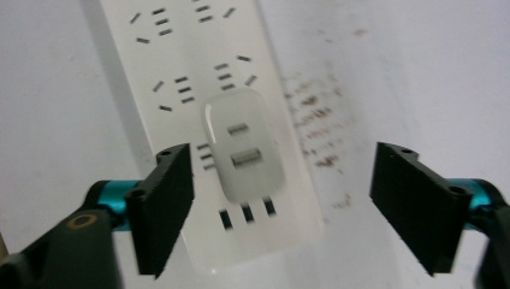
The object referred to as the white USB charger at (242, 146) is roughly 0.06 m long.
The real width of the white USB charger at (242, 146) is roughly 0.04 m.
